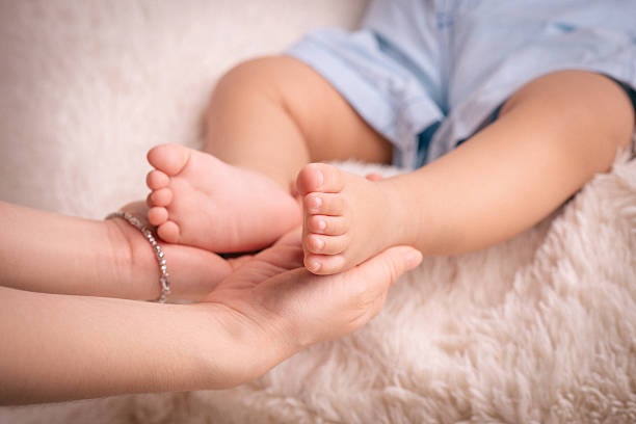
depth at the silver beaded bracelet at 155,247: 0.40 m
